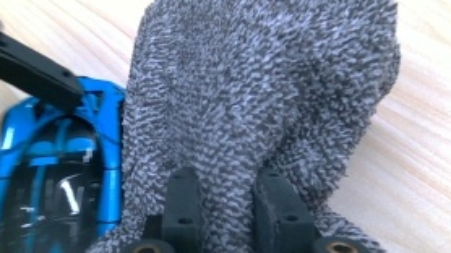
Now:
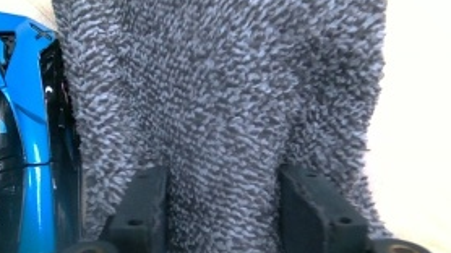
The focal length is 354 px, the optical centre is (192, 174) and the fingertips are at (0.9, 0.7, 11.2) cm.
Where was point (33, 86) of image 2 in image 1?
[112, 123]
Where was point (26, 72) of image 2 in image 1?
[109, 114]
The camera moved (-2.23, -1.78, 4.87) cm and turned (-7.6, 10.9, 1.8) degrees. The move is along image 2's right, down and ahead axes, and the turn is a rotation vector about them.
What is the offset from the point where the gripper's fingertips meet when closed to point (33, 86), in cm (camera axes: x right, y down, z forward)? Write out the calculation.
Match in image 1: (112, 123)
Lens distortion: small
Corrected for the turn = (112, 123) rotated by (7.6, -10.9, -1.8) degrees = (31, 73)
Disparity in y = 73 − 86 = -13 px
Pixels from centre = 73 − 174 = -101 px
Depth = (focal length × move down − pixels from centre × move ahead) / disparity = (354 × (-1.78) − (-101) × 4.87) / (-13) = (-630.12 − (-491.87)) / (-13) = -138.25 / (-13) = 10.6 cm
Right of the camera = (x − centre x) × depth / focal length = (33 − 192) × 10.6 / 354 = -4.8 cm
Down from the camera = (y − centre y) × depth / focal length = (86 − 174) × 10.6 / 354 = -2.6 cm
From the fingertips = (right, down, depth) − fingertips = (-4.8, -2.6, 10.6) − (0.9, 0.7, 11.2) = (-5.7, -3.3, -0.6) cm
Is that point where the fingertips would close? no
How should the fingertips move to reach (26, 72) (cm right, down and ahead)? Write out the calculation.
Match in image 1: (109, 114)
Lens distortion: small, but the shift is too small to rely on once the turn is undone
Estimated depth ≈ 10.3 cm
Right of the camera = (x − centre x) × depth / focal length = (26 − 192) × 10.3 / 354 = -4.8 cm
Down from the camera = (y − centre y) × depth / focal length = (72 − 174) × 10.3 / 354 = -3.0 cm
From the fingertips = (right, down, depth) − fingertips = (-4.8, -3.0, 10.3) − (0.9, 0.7, 11.2) = (-5.7, -3.7, -0.9) cm
Is that point where the fingertips would close? no
